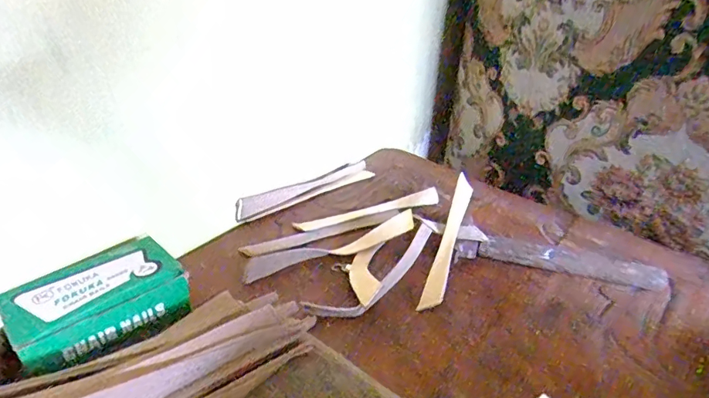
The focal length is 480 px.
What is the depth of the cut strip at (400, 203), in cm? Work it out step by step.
Edge pixels: (296, 229), (437, 194)
True size ≈ 17.1 cm
Size in the image = √((437 − 296)² + (229 − 194)²) = 145 px
Distance = focal length × true size ÷ size in the image = 480 × 17.1 ÷ 145 = 56.6 cm
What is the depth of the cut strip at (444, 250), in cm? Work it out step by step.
Edge pixels: (464, 173), (419, 311)
True size ≈ 15.2 cm
Size in the image = √((464 − 419)² + (311 − 173)²) = 145 px
Distance = focal length × true size ÷ size in the image = 480 × 15.2 ÷ 145 = 50.3 cm
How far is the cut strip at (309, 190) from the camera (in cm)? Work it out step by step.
Edge pixels: (235, 216), (373, 172)
True size ≈ 17.9 cm
Size in the image = √((373 − 235)² + (216 − 172)²) = 145 px
Distance = focal length × true size ÷ size in the image = 480 × 17.9 ÷ 145 = 59.3 cm
